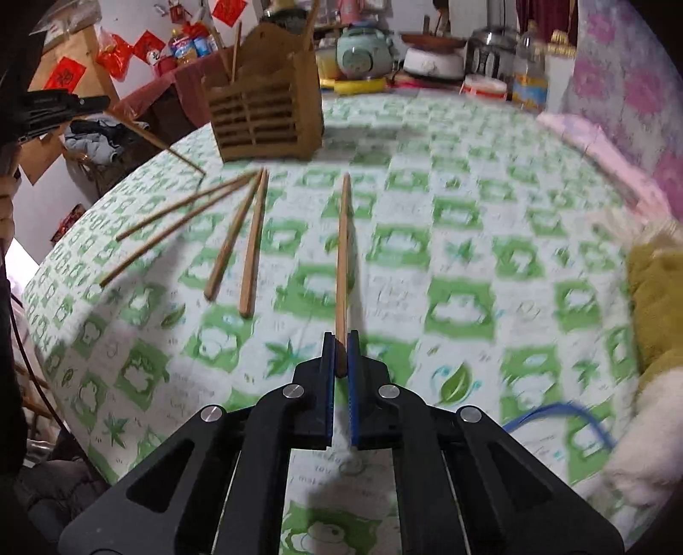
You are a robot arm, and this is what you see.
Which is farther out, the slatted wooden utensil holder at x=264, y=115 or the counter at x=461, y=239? the slatted wooden utensil holder
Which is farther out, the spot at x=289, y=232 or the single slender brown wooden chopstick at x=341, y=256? the spot at x=289, y=232
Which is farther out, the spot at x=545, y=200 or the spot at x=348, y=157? the spot at x=348, y=157
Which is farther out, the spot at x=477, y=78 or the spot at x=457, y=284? the spot at x=477, y=78
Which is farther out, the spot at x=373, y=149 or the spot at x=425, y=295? the spot at x=373, y=149
